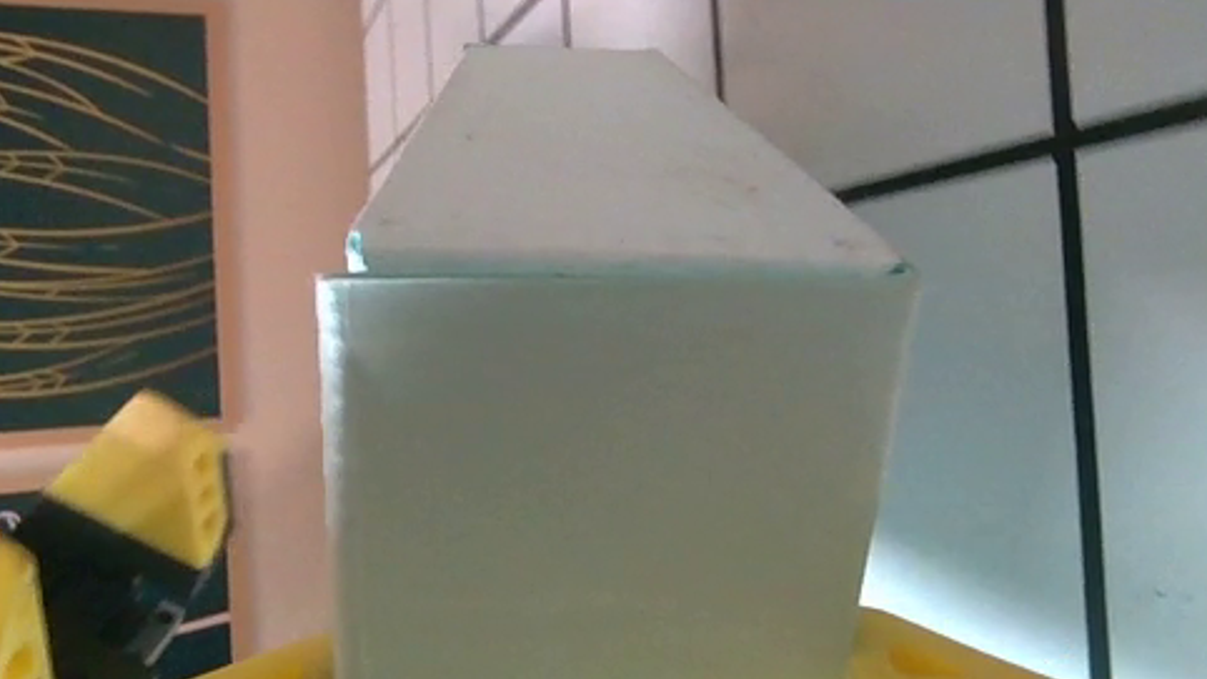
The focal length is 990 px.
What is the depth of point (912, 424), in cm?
18.0
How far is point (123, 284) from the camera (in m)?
0.722
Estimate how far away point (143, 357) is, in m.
0.723
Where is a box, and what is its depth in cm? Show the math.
Pixel: (609, 529)
Edges: (326, 476), (882, 476)
Span in the image = 882 - 326 = 556 px
Real span ≈ 4.0 cm
Distance = focal length · real span / span in the image = 990 · 4.0 / 556 = 7.1 cm
